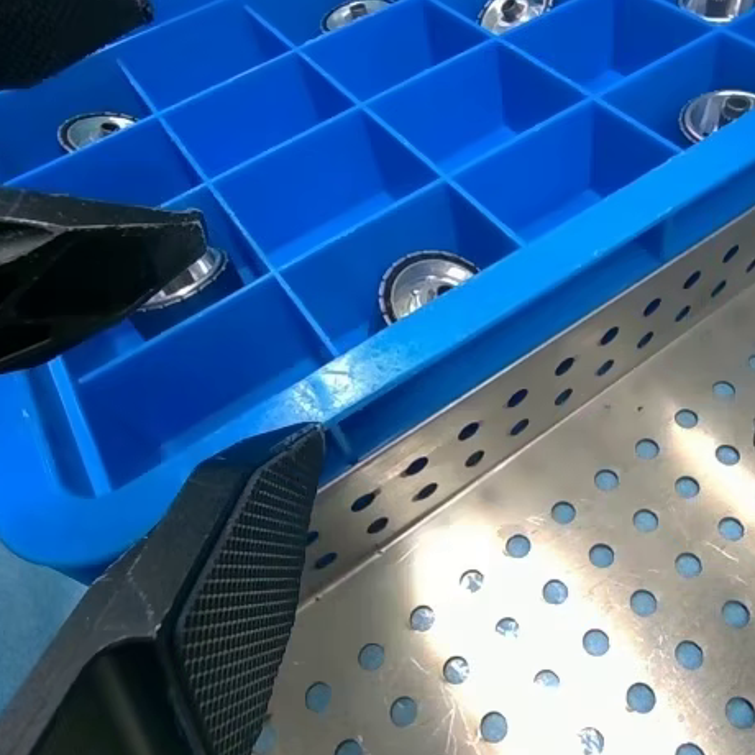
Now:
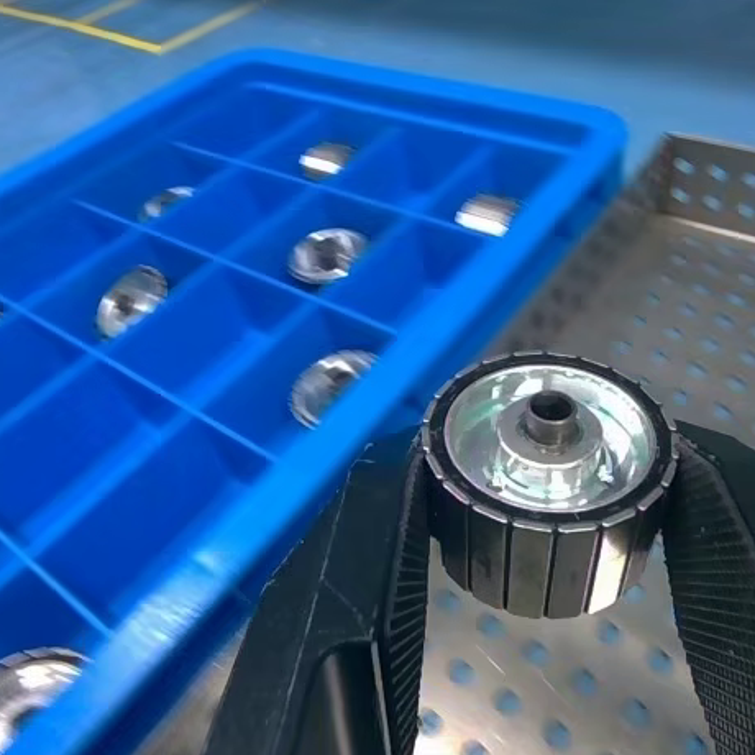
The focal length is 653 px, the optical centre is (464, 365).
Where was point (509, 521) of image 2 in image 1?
moved
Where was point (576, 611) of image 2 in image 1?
on the gripper
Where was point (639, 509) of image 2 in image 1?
on the gripper
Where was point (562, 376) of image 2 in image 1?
moved
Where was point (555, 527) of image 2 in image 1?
moved
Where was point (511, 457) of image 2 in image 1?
moved
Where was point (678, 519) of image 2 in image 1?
on the gripper
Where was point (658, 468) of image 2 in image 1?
on the gripper
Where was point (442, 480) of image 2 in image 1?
on the gripper
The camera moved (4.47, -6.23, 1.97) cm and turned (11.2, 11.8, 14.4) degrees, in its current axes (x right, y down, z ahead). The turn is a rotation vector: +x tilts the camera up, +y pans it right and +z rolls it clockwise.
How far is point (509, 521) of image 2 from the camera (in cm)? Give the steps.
Match in image 1: it moved, so can't triangulate
Depth by eye ≈ 7.8 cm
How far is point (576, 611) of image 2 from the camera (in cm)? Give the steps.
Match in image 1: it moves with the camera, so can't triangulate
Depth by eye ≈ 8.7 cm
